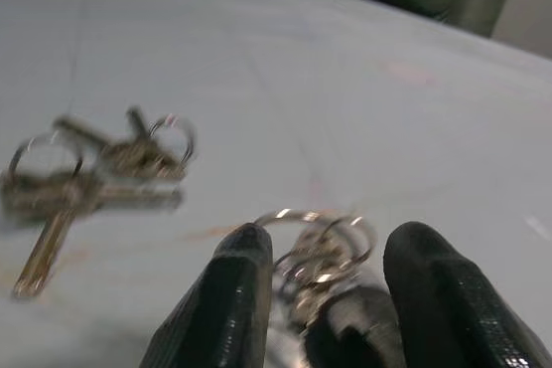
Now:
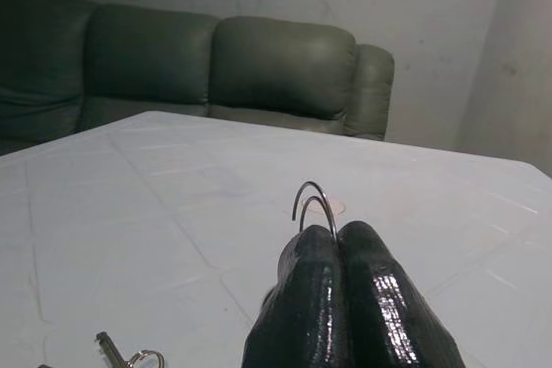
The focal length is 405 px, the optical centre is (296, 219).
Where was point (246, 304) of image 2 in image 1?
[300, 130]
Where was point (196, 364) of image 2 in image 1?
[230, 163]
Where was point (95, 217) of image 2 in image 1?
[153, 17]
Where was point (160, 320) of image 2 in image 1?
[200, 116]
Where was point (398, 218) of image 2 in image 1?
[490, 107]
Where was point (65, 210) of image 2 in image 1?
[121, 3]
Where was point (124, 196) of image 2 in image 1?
[188, 10]
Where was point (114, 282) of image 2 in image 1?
[158, 73]
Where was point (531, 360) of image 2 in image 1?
out of view
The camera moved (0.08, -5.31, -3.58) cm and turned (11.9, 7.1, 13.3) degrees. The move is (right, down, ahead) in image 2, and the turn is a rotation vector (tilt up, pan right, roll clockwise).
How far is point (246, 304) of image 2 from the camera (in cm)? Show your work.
In image 1: (300, 130)
Lens distortion: small
Without the rotation = (300, 130) rotated by (-11.9, -7.1, -13.3) degrees = (240, 222)
Parallax in y = 222 − 304 = -82 px
Pixels from centre = 222 − 219 = 3 px
Depth = (focal length × move down − pixels from centre × move ahead) / parallax = (405 × (-5.31) − 3 × (-3.58)) / (-82) = (-2150.55 − (-10.74)) / (-82) = -2139.81 / (-82) = 26.1 cm
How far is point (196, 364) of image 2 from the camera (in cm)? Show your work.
In image 1: (230, 163)
Lens distortion: small
Without the rotation = (230, 163) rotated by (-11.9, -7.1, -13.3) degrees = (176, 270)
Parallax in y = 270 − 364 = -94 px
Pixels from centre = 270 − 219 = 51 px
Depth = (focal length × move down − pixels from centre × move ahead) / parallax = (405 × (-5.31) − 51 × (-3.58)) / (-94) = (-2150.55 − (-182.58)) / (-94) = -1967.97 / (-94) = 20.9 cm
